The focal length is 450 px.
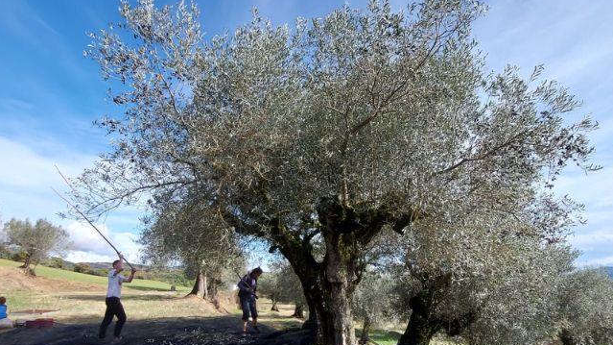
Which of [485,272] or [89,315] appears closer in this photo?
[485,272]

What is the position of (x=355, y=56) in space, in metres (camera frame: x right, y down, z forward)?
(0.98, -2.32, 9.20)

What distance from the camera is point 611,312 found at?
2180cm

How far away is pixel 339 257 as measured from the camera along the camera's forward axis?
33.6 ft

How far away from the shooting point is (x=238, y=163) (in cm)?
873

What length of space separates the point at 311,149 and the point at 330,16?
282 cm

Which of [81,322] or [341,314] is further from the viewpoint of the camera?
[81,322]

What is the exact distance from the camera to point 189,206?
985cm

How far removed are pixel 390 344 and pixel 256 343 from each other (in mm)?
16958

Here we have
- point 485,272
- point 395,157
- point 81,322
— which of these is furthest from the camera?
point 81,322

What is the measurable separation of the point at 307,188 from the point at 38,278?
41.1 meters

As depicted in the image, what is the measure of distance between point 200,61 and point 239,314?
23.9m

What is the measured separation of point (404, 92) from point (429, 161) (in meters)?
1.39

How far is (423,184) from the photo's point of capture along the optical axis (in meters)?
8.44

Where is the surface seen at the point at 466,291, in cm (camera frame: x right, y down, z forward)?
(471, 350, 1303)

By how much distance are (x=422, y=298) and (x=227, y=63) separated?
958cm

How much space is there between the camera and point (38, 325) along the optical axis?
15.4 meters

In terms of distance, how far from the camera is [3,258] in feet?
170

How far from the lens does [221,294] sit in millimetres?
42558

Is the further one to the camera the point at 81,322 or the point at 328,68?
the point at 81,322

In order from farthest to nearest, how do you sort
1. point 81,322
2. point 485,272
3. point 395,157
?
point 81,322, point 485,272, point 395,157

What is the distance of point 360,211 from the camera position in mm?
9803

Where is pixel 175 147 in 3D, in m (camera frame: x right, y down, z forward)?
(-2.71, -0.51, 9.31)
